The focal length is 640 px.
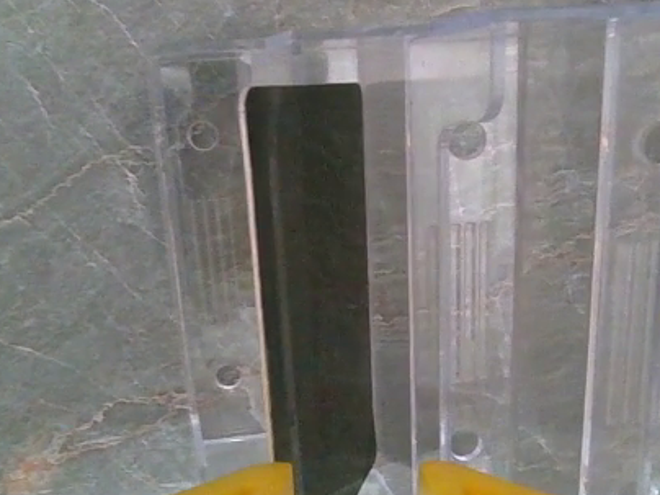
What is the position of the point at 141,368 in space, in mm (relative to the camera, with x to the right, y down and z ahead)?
(-48, 31, 165)

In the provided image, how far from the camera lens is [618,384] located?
18.3 cm

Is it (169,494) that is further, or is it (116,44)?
(169,494)

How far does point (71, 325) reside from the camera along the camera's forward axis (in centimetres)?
16.1

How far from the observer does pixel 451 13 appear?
152 millimetres

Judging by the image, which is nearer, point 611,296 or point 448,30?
point 448,30

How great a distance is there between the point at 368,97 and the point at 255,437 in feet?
0.31

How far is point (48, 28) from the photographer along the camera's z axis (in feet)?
0.47

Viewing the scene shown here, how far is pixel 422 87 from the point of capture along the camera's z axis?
15.4 centimetres

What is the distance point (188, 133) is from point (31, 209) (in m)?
0.04

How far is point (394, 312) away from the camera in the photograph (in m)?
0.17

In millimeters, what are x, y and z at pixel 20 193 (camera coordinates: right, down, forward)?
(-72, -13, 151)

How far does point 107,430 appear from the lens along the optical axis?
0.17m

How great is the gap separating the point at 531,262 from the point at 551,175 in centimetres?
2.4

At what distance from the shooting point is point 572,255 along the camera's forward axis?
171 mm

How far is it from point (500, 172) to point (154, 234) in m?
0.09

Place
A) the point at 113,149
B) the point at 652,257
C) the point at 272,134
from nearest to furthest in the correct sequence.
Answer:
the point at 272,134
the point at 113,149
the point at 652,257
